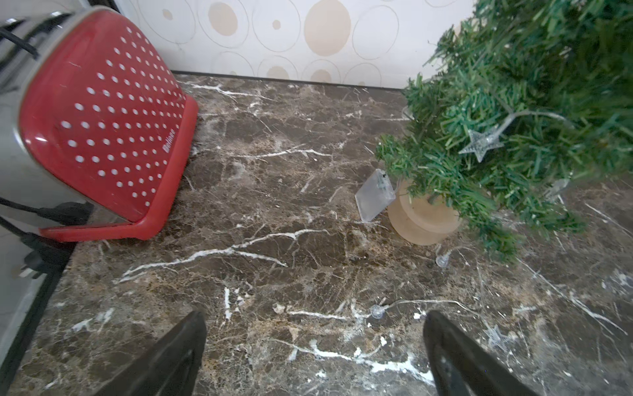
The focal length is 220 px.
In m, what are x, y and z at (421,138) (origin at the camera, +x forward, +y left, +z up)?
(0.257, -0.125, 0.065)

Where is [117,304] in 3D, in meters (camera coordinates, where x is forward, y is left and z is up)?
(0.292, 0.260, -0.132)

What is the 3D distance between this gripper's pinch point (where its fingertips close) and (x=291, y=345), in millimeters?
239

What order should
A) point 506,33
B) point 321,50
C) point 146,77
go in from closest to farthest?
point 506,33
point 146,77
point 321,50

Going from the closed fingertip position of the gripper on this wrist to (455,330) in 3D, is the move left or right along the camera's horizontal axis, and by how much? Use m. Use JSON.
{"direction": "right", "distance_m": 0.051}

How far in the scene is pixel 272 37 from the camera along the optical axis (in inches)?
19.77

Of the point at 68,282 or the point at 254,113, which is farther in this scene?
the point at 254,113

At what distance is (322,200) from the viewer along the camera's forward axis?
398mm

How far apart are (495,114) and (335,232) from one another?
25.3 centimetres

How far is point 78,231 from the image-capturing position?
1.007 feet

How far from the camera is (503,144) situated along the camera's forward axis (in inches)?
7.12

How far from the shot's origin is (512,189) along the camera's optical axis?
0.706 ft

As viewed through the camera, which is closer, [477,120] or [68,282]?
[477,120]

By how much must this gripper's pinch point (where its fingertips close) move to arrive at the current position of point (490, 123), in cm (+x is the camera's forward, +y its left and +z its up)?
(8.4, -14.3, 10.7)

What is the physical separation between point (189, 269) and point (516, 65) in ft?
1.390

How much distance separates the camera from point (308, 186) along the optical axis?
0.409 metres

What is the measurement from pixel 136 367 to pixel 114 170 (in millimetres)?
280

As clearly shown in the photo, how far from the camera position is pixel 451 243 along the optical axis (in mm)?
386

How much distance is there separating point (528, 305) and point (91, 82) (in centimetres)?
65.6

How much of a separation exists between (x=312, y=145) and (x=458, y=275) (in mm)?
338

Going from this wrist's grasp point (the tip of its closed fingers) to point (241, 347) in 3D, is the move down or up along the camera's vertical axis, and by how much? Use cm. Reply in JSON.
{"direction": "down", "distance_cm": 13.1}

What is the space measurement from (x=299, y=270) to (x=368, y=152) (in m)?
0.267

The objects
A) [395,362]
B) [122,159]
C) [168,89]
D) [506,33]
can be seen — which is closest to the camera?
[506,33]

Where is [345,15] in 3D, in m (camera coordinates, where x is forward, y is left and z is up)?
(0.473, -0.068, 0.365)

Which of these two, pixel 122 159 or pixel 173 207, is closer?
pixel 122 159

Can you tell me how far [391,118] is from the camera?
52.2 cm

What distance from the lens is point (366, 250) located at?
1.193 feet
